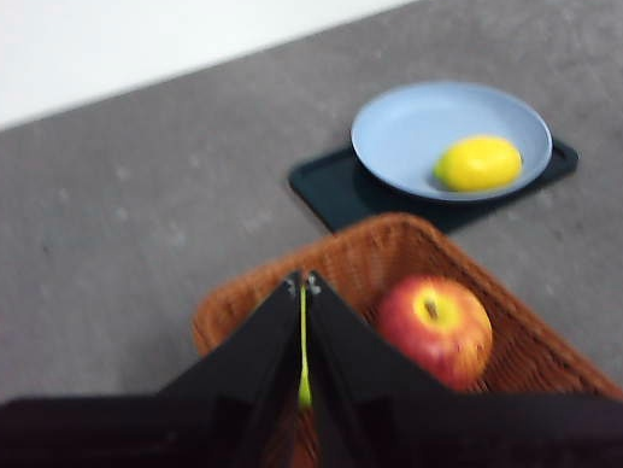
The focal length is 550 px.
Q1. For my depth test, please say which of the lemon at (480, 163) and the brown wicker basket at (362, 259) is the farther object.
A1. the lemon

